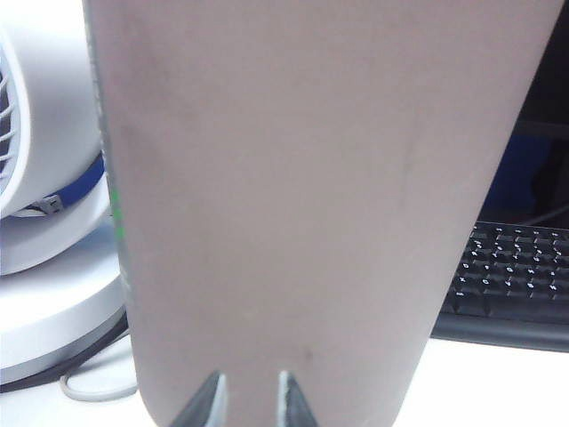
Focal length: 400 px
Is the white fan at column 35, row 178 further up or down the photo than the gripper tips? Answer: up
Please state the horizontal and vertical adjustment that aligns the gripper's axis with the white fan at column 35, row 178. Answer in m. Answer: left by 0.148 meters, down by 0.021 meters
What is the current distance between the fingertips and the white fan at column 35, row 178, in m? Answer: 0.219 meters
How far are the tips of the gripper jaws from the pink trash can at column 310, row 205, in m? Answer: 0.049 meters
